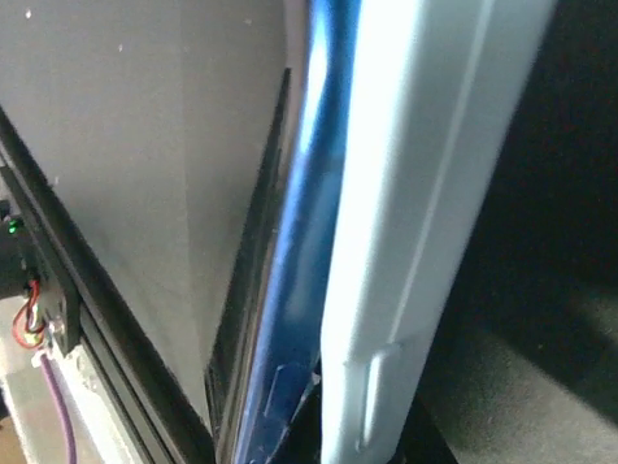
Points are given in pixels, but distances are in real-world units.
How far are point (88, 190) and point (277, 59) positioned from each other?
0.674 feet

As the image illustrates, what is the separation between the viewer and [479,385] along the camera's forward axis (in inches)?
4.39

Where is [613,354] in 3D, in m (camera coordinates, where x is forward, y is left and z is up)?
(0.087, -0.055, -0.022)

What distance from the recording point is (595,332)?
0.089 meters

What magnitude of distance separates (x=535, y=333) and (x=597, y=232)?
0.97 inches

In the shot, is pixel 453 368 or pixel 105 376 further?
pixel 105 376

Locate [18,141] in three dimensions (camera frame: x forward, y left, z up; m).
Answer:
(0.469, 0.258, 0.081)

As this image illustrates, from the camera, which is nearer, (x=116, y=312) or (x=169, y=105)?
(x=169, y=105)

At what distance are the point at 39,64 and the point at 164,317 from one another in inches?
8.23

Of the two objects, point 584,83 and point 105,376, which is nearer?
point 584,83

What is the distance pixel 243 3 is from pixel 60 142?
0.236 metres

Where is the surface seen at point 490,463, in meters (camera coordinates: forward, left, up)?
(0.113, -0.041, -0.053)

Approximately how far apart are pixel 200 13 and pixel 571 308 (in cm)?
14.8

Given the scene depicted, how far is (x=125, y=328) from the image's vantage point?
1.061 feet

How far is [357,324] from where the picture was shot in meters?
0.056

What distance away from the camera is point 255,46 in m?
0.153

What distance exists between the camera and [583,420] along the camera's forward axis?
0.306 ft

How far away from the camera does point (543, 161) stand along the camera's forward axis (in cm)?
9.1

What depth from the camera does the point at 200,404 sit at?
239 millimetres

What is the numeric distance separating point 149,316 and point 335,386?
22.7 centimetres

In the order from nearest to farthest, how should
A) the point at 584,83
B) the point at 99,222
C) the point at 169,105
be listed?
the point at 584,83, the point at 169,105, the point at 99,222

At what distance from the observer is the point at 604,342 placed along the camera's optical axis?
0.088 m

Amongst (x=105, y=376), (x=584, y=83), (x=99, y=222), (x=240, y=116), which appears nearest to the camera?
(x=584, y=83)
